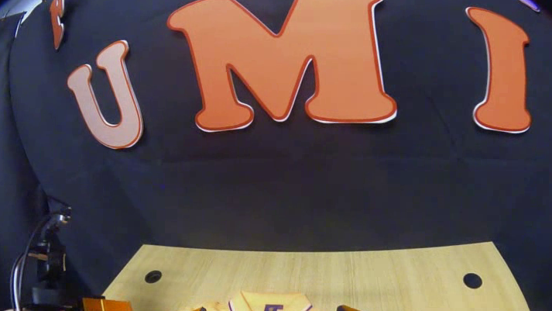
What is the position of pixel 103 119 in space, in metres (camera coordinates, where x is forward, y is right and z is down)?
(0.507, -0.416, -0.129)

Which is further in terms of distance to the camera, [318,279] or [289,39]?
[318,279]

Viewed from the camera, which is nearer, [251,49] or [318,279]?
[251,49]

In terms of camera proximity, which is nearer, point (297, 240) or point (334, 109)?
point (334, 109)

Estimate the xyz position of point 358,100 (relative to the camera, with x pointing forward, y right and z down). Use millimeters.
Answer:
(389, 134, -108)

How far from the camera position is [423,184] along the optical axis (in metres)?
0.436

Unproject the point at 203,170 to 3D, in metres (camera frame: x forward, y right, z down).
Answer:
(0.537, -0.161, 0.033)

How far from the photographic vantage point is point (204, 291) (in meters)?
0.494

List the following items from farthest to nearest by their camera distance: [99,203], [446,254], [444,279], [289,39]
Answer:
[99,203] > [446,254] > [444,279] > [289,39]

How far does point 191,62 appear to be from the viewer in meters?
0.415

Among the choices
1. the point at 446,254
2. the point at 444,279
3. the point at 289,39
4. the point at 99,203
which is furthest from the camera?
the point at 99,203

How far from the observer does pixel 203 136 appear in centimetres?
49.4

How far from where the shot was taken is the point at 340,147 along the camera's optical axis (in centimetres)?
44.5

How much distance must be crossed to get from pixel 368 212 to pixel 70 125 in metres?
0.801

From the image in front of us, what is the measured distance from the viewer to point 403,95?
1.195ft

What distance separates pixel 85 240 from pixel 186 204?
1.640 feet

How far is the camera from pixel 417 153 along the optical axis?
41.0 centimetres

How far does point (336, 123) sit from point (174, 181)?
1.315ft

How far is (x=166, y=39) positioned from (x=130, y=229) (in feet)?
2.067

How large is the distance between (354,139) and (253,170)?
0.705 ft

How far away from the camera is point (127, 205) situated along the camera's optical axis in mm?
625

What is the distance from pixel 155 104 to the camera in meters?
0.472

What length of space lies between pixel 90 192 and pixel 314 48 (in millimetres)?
707
